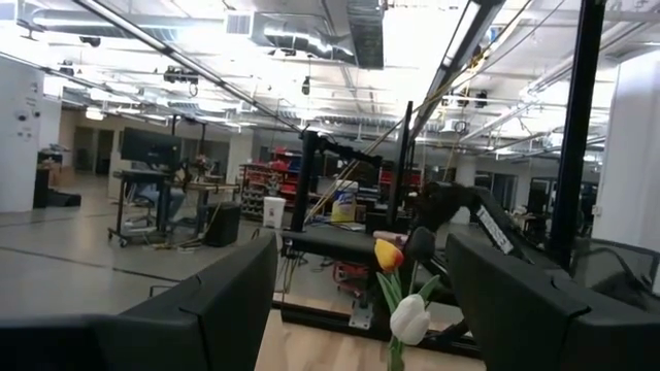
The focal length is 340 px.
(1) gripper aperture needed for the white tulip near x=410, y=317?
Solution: 3.3 centimetres
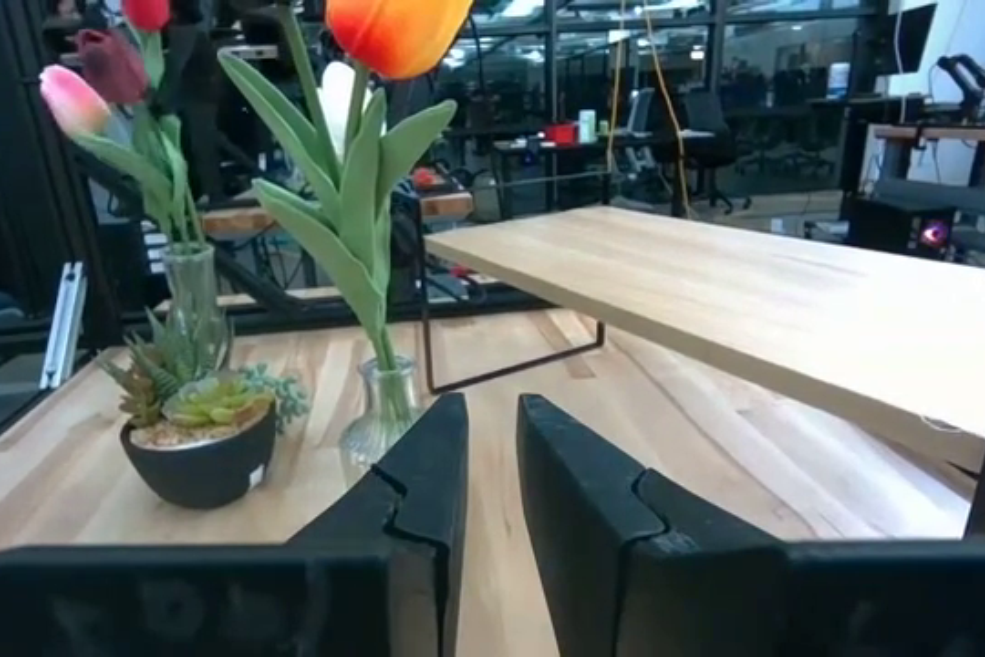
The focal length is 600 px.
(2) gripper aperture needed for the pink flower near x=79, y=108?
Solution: 3.0 centimetres
